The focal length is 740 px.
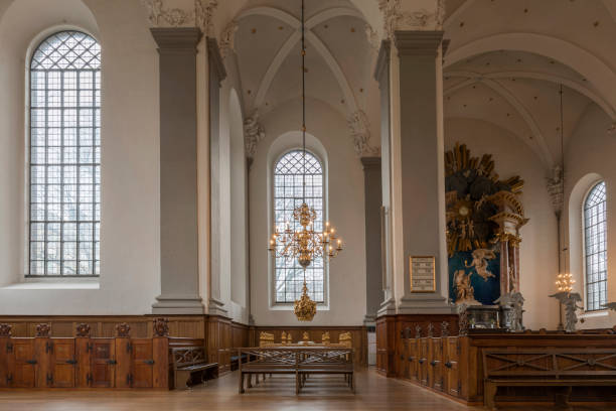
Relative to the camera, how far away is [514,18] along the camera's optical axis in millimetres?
17297

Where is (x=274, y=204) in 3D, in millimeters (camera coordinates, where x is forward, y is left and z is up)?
(21297, 968, 14)

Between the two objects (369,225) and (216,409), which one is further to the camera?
(369,225)

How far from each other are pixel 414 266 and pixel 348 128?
9039 millimetres

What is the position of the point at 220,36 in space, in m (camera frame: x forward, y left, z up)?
(14.27, 1.67, 3.24)

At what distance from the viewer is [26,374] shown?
998 centimetres

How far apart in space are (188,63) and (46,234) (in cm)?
458

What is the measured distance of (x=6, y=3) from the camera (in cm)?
1405

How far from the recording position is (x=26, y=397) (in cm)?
880

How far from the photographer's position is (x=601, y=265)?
22000mm

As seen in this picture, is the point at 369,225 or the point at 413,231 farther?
the point at 369,225

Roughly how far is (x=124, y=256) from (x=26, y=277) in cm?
228

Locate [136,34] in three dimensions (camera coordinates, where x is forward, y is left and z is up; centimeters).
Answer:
(1385, 320, 319)

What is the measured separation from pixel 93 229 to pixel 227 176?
10.1 feet

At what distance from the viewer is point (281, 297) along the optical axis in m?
20.8

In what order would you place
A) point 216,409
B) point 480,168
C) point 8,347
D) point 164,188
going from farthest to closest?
point 480,168, point 164,188, point 8,347, point 216,409

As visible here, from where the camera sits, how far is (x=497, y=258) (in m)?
23.2

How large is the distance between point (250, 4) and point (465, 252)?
10995mm

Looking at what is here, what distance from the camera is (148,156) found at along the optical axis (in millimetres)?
13508

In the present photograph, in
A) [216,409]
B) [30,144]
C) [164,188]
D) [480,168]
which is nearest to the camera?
[216,409]

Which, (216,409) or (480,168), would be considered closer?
(216,409)

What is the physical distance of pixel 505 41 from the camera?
18.0m

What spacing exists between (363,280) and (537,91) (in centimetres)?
797
